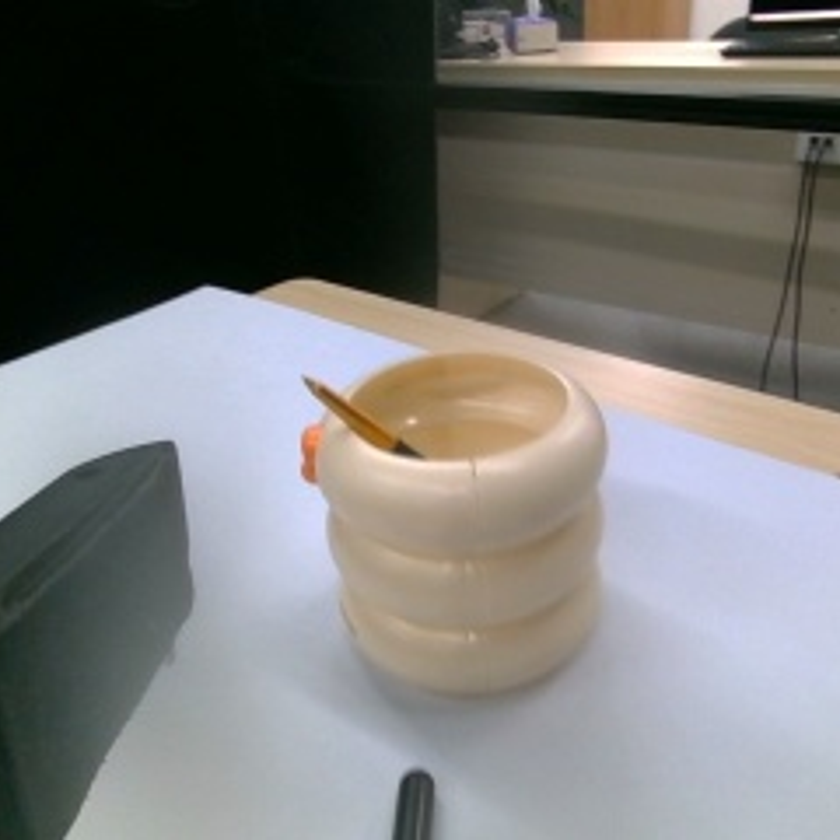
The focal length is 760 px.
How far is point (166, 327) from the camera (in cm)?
59.9
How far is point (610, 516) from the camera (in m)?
0.364
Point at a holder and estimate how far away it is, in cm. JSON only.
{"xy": [467, 516], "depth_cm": 22.8}
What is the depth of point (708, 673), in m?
0.279
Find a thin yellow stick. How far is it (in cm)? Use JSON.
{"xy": [358, 421], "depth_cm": 25.0}
